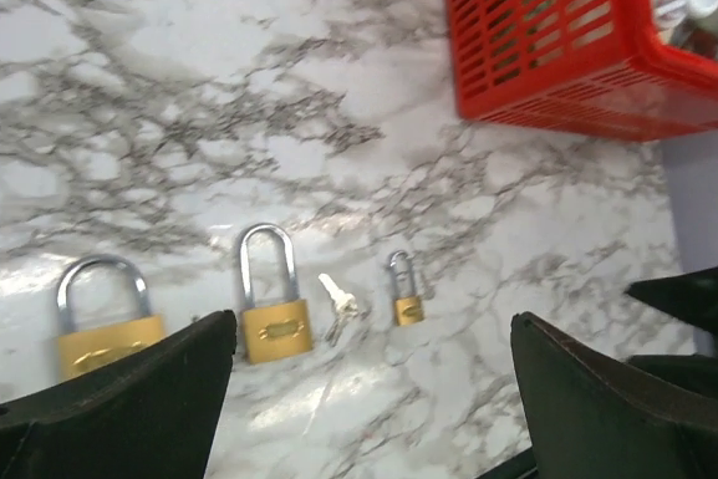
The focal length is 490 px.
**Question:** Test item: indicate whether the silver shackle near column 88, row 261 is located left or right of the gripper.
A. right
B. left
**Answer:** B. left

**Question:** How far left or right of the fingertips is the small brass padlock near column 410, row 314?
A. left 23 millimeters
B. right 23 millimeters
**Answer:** B. right 23 millimeters

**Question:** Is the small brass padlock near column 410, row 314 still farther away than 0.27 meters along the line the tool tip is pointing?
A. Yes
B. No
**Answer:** B. No

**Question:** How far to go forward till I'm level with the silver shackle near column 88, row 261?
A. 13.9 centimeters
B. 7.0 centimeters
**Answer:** A. 13.9 centimeters

